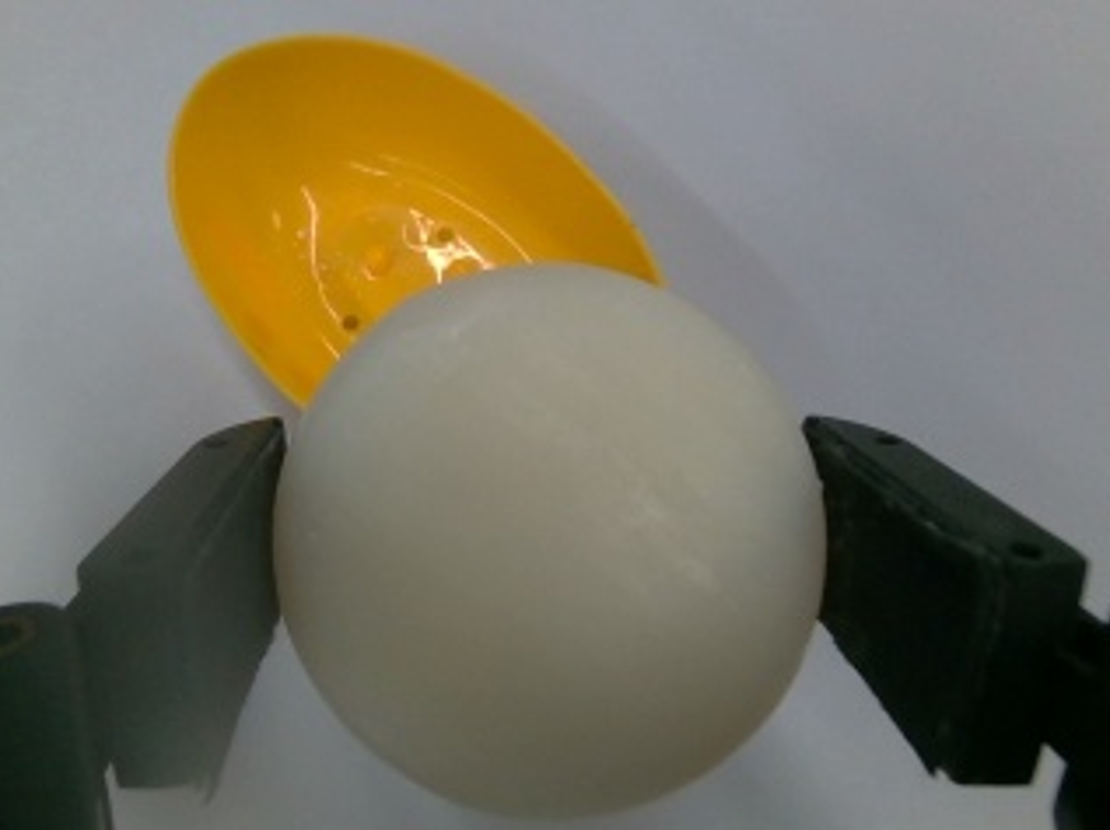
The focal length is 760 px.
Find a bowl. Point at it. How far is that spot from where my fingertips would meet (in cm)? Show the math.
Where the fingertips would meet: pixel (535, 464), depth: about 11.2 cm
Bowl: pixel (383, 218), depth: about 18.6 cm
Ahead = object depth - fingertip depth = 18.6 - 11.2 = 7.4 cm
Right of the fingertips: about -3.1 cm
Down from the fingertips: about -5.5 cm
Total distance = sqrt(ahead^2 + right^2 + down^2) = sqrt(7.4^2 + (-3.1)^2 + (-5.5)^2) = 9.7 cm
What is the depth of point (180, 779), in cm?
6.8
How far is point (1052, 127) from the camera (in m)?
0.200
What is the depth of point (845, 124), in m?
0.207
